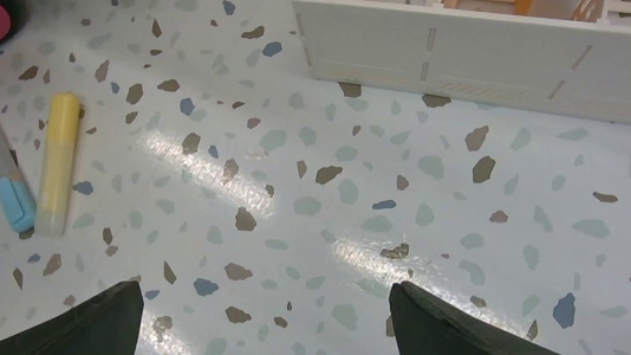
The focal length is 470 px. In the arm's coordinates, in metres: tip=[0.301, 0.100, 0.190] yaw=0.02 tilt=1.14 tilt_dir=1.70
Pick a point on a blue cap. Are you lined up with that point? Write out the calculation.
Blue cap: pixel (18, 205)
Spot straight below the gripper: (323, 325)
Error right in the picture ~ -0.240 m
Error up in the picture ~ 0.095 m
Picture right, in the arm's axes = (cos(yaw), sin(yaw)) = (cos(0.02), sin(0.02)) = (1.000, 0.020)
Picture up, in the arm's axes = (-sin(yaw), cos(yaw)) = (-0.020, 1.000)
Move = error right * picture right + error up * picture up = -0.240 * (1.000, 0.020) + 0.095 * (-0.020, 1.000) = (-0.242, 0.090) m
New position = tip + move = (0.301, 0.100) + (-0.242, 0.090) = (0.059, 0.190) m
Distance to move = sqrt((-0.242)**2 + 0.090**2) = 0.258 m
Lined up (within 0.02 m)? 0.258 >= 0.02, so no
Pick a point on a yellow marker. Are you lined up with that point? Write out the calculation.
Yellow marker: pixel (65, 105)
Spot straight below the gripper: (323, 325)
Error right in the picture ~ -0.203 m
Error up in the picture ~ 0.175 m
Picture right, in the arm's axes = (cos(yaw), sin(yaw)) = (cos(0.02), sin(0.02)) = (1.000, 0.020)
Picture up, in the arm's axes = (-sin(yaw), cos(yaw)) = (-0.020, 1.000)
Move = error right * picture right + error up * picture up = -0.203 * (1.000, 0.020) + 0.175 * (-0.020, 1.000) = (-0.207, 0.171) m
New position = tip + move = (0.301, 0.100) + (-0.207, 0.171) = (0.094, 0.271) m
Distance to move = sqrt((-0.207)**2 + 0.171**2) = 0.268 m
Lined up (within 0.02 m)? 0.268 >= 0.02, so no
